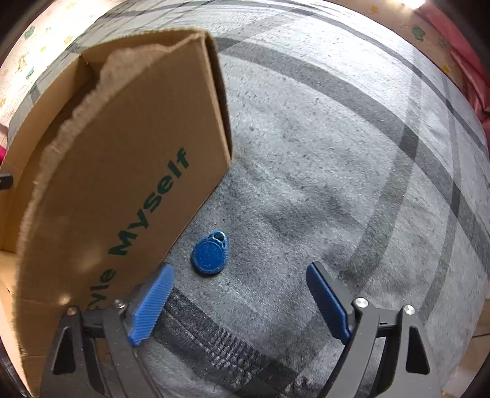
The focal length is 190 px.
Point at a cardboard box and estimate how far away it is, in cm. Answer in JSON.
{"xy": [123, 177], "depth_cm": 6.2}
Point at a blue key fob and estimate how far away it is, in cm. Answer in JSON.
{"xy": [210, 253], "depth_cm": 13.5}
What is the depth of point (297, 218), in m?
0.139
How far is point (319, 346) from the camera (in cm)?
11.1
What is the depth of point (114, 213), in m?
0.066
